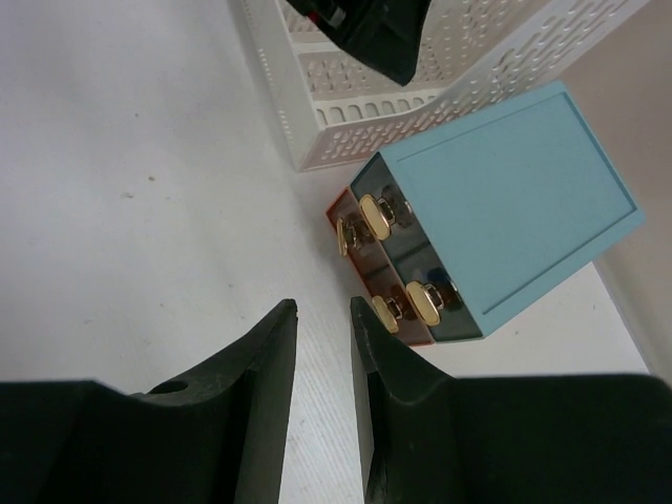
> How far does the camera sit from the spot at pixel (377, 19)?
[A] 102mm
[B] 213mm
[B] 213mm
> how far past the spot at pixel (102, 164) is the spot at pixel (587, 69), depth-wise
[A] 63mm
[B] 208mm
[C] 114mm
[C] 114mm
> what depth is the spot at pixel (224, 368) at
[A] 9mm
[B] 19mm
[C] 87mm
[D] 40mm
[C] 87mm
